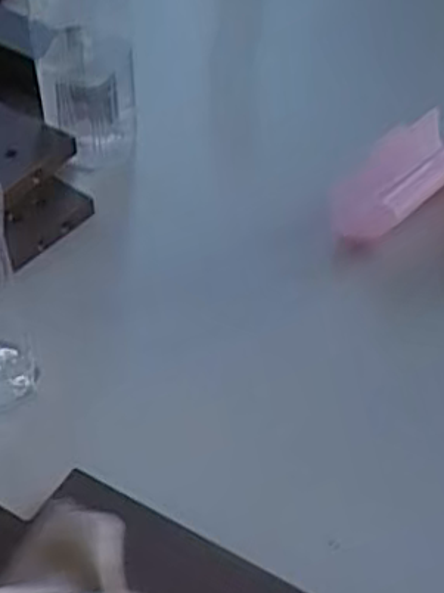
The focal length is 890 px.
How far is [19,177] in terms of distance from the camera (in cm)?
77.8

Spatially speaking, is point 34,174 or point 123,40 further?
point 123,40

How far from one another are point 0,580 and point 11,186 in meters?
0.369

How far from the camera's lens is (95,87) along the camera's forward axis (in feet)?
2.720

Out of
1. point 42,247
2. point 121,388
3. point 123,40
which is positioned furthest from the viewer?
point 123,40

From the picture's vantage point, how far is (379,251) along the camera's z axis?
2.493 ft

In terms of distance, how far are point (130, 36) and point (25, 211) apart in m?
0.178

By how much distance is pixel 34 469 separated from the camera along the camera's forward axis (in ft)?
2.028

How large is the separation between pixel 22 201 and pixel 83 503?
329 millimetres

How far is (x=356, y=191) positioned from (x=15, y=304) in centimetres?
30.6

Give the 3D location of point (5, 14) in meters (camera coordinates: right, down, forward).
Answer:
(-0.234, -0.299, 0.995)

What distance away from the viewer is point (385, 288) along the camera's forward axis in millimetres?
731

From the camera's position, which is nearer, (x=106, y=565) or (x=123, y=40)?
(x=106, y=565)

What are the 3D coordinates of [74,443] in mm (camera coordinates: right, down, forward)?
(-106, 105, 630)

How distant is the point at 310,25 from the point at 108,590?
77.5 cm

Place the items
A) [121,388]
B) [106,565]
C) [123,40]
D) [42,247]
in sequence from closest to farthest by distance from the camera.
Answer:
[106,565], [121,388], [42,247], [123,40]

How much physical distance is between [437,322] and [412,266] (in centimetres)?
6.0

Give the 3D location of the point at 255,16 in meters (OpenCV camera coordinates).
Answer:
(0.032, -0.290, 1.009)

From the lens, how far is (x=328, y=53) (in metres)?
1.094

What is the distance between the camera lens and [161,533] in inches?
21.67

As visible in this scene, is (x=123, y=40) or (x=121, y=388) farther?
(x=123, y=40)

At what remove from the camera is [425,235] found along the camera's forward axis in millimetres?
768

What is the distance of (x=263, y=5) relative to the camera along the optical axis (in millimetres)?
1036
